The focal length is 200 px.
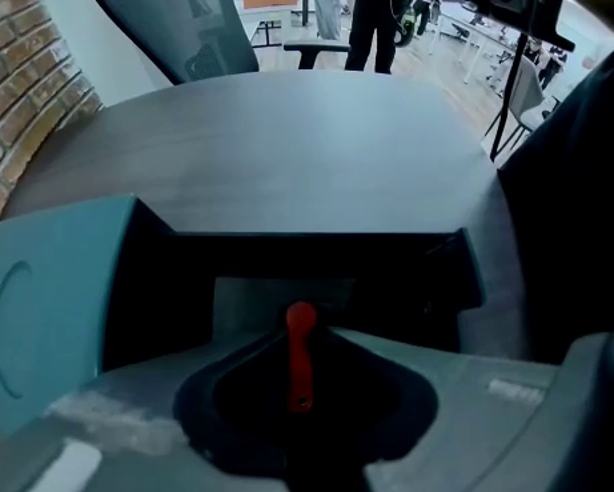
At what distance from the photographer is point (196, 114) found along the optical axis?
196mm

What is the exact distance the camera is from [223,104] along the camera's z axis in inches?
8.00

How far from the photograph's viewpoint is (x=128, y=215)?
0.075 meters

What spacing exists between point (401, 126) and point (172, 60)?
45.9 cm

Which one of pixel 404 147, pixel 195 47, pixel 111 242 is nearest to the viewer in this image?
pixel 111 242

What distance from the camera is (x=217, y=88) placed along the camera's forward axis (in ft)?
0.710

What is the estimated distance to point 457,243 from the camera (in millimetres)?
97

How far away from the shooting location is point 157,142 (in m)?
0.179

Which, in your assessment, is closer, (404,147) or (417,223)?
(417,223)

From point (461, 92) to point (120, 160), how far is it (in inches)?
110.10

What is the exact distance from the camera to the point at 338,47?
1.634 ft

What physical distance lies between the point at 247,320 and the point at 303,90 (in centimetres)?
28.0

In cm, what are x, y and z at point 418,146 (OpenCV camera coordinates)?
(13.0, -11.1, 19.8)

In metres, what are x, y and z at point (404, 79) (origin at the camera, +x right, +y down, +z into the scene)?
(0.165, -0.267, 0.249)

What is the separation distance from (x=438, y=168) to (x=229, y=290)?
0.248m

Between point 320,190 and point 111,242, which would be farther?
point 320,190

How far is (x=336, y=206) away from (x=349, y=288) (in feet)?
0.244

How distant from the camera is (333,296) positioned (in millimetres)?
178

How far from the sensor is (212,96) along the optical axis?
0.686 feet

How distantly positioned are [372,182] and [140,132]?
0.287 metres

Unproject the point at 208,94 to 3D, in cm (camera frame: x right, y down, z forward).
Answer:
(-13.5, -20.8, 21.2)

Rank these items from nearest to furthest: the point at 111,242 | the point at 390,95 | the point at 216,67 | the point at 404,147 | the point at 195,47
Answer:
the point at 111,242, the point at 404,147, the point at 390,95, the point at 195,47, the point at 216,67

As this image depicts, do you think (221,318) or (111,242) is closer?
(111,242)
